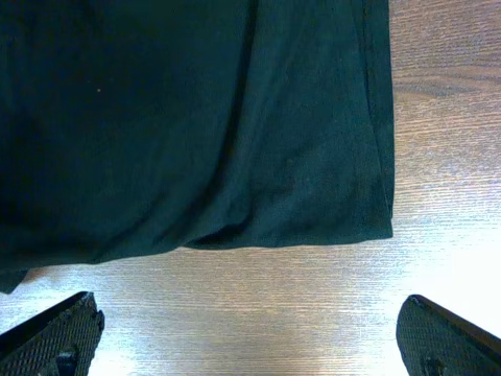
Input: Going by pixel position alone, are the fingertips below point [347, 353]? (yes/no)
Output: no
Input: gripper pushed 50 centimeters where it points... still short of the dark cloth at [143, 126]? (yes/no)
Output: no
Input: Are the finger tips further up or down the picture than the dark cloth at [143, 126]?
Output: down
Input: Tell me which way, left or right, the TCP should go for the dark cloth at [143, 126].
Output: left
